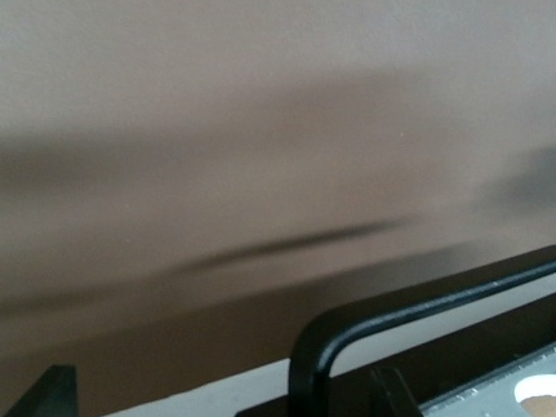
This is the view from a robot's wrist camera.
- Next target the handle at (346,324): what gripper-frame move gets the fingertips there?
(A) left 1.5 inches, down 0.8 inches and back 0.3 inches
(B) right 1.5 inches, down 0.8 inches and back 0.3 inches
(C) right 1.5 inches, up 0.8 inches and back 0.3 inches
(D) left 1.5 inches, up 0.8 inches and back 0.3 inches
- (C) right 1.5 inches, up 0.8 inches and back 0.3 inches
